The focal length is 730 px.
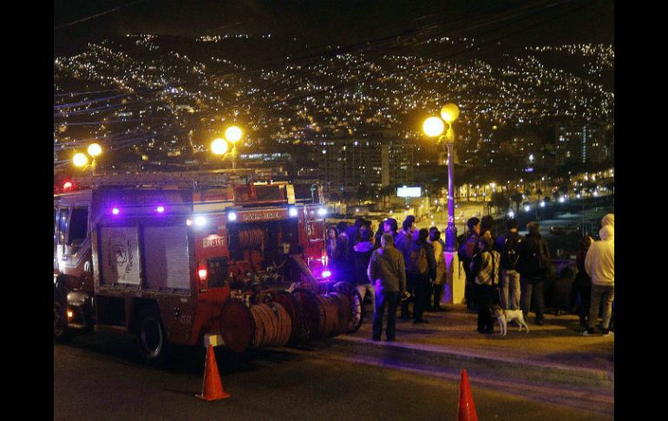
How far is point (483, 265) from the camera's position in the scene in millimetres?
11195

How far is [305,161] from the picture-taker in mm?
62562

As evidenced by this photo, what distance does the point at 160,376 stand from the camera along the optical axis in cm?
1011

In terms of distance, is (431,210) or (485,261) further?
(431,210)

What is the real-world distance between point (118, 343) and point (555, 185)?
1587 inches

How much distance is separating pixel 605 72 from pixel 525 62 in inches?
895

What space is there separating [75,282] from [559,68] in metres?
42.2

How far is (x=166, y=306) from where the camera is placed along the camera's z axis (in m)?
10.6

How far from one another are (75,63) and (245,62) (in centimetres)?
1824

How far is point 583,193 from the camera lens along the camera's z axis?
155 feet

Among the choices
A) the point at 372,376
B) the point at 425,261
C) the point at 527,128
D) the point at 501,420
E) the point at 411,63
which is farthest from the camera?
the point at 527,128

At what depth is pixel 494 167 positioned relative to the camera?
40.3 meters

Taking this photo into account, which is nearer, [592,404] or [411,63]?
[592,404]

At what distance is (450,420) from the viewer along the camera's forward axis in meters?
7.75

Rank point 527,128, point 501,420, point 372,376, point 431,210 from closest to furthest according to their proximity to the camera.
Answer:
point 501,420, point 372,376, point 527,128, point 431,210

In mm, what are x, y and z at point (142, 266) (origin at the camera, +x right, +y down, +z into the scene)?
(-2873, 834, 10914)

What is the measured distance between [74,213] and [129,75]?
26.8 m

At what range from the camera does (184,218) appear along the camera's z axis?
10242 millimetres

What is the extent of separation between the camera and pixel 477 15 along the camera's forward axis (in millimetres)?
15914

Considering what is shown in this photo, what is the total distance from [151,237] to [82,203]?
2.15m

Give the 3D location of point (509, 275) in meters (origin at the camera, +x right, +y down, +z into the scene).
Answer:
(2.83, 1.05, 11.69)

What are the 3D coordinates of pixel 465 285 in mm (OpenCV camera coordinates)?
(2703, 1535, 14945)
